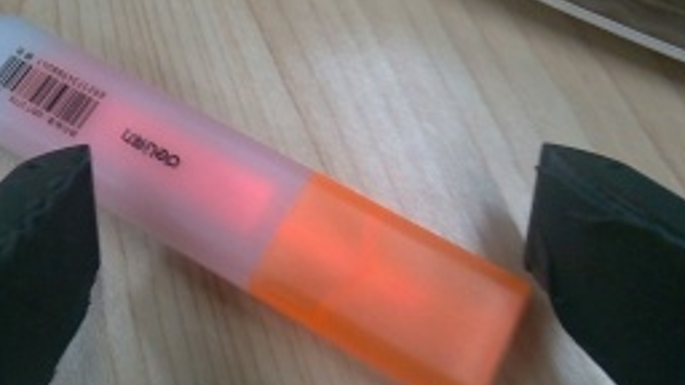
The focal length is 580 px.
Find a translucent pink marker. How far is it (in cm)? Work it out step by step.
Location: (386, 287)
Opposite edges: (194, 259), (255, 142)
Size in pixels = √((255 − 194)² + (259 − 142)²) = 132 px
True size ≈ 2.3 cm
Depth = focal length × true size / size in pixels = 580 × 2.3 / 132 = 10.1 cm
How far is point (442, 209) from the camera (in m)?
0.113
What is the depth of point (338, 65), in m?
0.127
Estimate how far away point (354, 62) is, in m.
0.127
